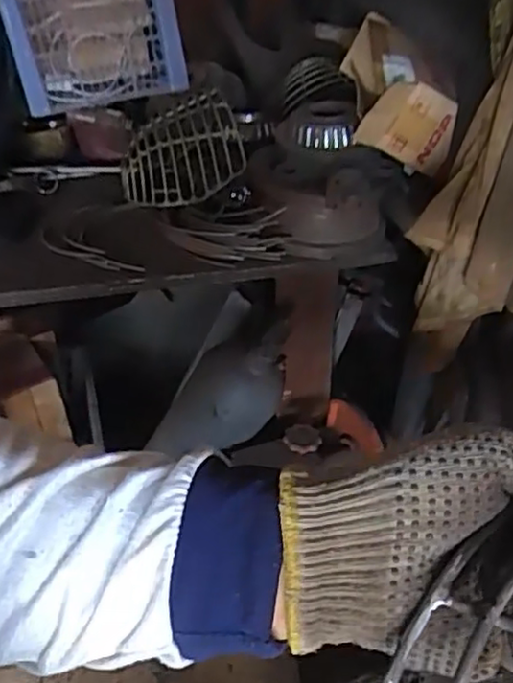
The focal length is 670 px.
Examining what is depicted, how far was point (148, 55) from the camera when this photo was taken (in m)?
1.306

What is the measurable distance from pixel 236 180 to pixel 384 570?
35.99 inches

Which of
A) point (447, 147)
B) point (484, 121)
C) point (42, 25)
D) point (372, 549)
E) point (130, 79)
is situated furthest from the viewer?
point (130, 79)

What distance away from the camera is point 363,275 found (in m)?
1.417

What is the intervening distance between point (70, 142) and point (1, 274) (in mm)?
476

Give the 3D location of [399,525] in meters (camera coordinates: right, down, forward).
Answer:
(0.052, 0.066, 0.233)

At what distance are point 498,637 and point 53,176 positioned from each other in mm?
1168

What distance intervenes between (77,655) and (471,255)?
699 mm

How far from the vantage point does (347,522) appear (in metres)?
0.239

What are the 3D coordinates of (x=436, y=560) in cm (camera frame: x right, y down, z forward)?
(6.6, 8.0, 23.2)

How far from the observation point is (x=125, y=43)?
129.0cm

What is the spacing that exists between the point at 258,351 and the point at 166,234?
0.228 m

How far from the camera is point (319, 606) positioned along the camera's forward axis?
237mm

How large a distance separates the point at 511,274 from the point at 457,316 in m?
0.101

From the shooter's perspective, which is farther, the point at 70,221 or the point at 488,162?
the point at 70,221

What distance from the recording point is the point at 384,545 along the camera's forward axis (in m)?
0.232

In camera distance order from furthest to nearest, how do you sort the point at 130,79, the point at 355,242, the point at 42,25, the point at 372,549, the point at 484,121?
the point at 130,79 → the point at 42,25 → the point at 355,242 → the point at 484,121 → the point at 372,549

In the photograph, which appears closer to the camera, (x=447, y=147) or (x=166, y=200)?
(x=447, y=147)

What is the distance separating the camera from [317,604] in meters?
0.237

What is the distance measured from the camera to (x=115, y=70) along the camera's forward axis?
1.299 m

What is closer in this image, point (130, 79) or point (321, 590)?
point (321, 590)

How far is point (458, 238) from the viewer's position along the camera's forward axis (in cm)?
84.4

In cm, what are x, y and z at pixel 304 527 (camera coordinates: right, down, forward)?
(1.8, 6.9, 24.2)
